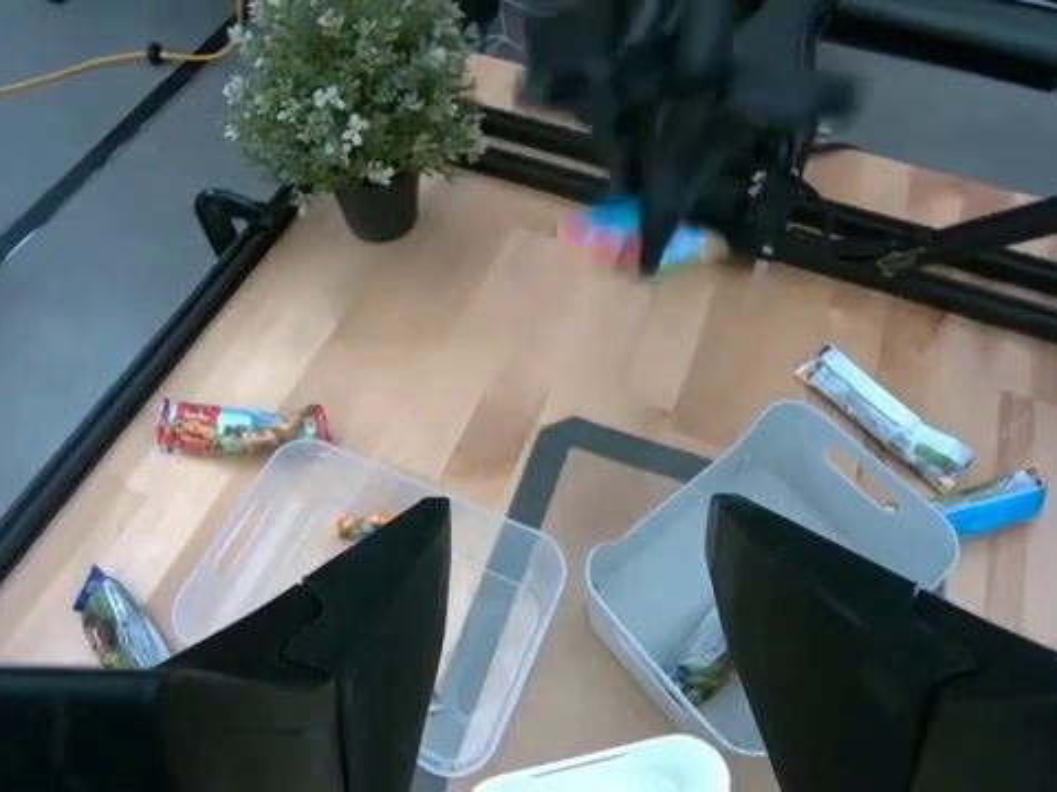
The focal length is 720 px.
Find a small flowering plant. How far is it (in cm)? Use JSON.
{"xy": [351, 117], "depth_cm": 47.8}
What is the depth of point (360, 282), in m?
0.631
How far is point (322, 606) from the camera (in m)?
0.069
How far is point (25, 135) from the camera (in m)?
2.104
